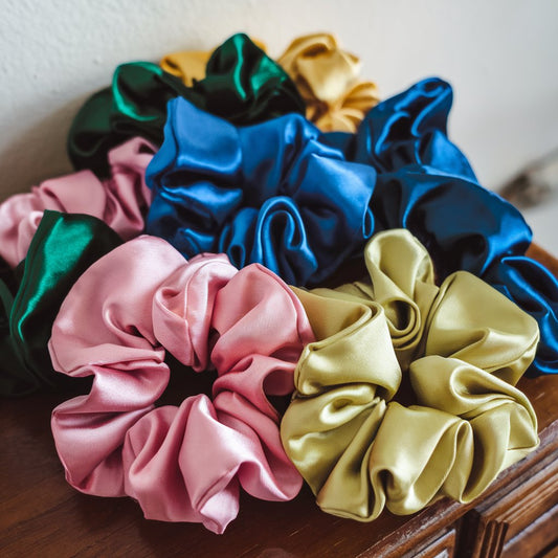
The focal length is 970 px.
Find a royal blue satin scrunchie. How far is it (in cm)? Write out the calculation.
Position in the image: (258, 193)
Opposite edges: (151, 163), (373, 226)
Apparent size = √((373 − 151)² + (226 − 163)²) = 231 px
Physical size ≈ 10.6 cm
Distance from the camera = focal length × physical size / apparent size = 970 × 10.6 / 231 = 44.5 cm
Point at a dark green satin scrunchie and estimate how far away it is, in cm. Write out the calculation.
Position in the image: (152, 90)
Opposite edges: (70, 130), (286, 73)
Apparent size = √((286 − 70)² + (130 − 73)²) = 223 px
Physical size ≈ 11.1 cm
Distance from the camera = focal length × physical size / apparent size = 970 × 11.1 / 223 = 48.3 cm
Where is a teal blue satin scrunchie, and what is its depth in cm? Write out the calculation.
Position in the image: (449, 204)
Opposite edges: (374, 108), (556, 372)
Apparent size = √((556 − 374)² + (372 − 108)²) = 321 px
Physical size ≈ 14.8 cm
Distance from the camera = focal length × physical size / apparent size = 970 × 14.8 / 321 = 44.7 cm
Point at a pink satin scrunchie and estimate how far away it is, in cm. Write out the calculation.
Position in the image: (139, 374)
Opposite edges: (160, 240), (194, 520)
Apparent size = √((194 − 160)² + (520 − 240)²) = 282 px
Physical size ≈ 11.5 cm
Distance from the camera = focal length × physical size / apparent size = 970 × 11.5 / 282 = 39.6 cm
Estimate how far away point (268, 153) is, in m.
0.46
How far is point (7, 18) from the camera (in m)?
0.47
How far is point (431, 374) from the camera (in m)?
0.39
